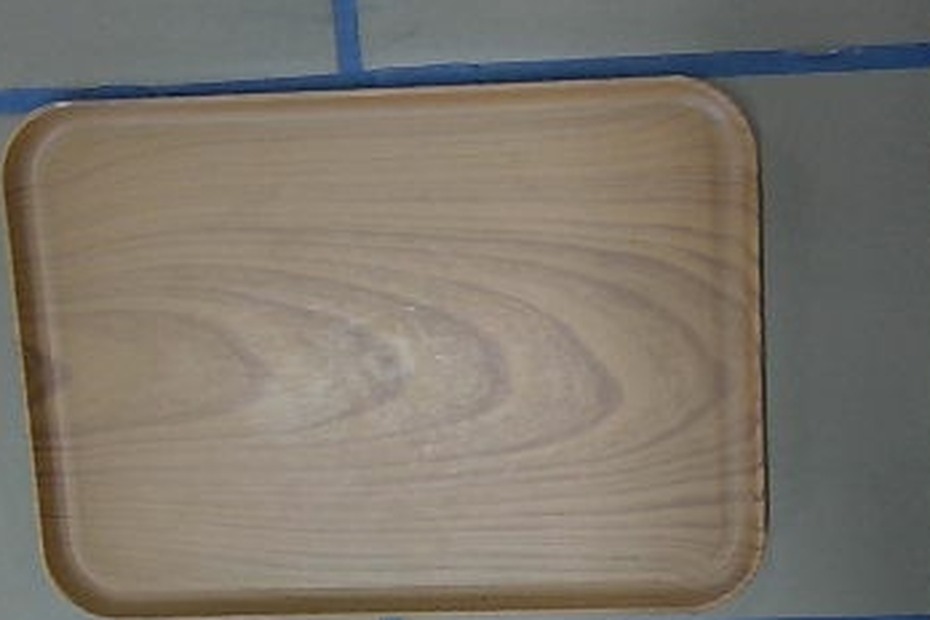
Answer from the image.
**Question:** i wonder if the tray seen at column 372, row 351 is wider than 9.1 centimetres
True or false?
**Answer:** True

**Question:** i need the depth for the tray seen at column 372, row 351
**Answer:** 52.5 centimetres

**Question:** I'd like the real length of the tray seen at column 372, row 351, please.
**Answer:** 31.3 centimetres

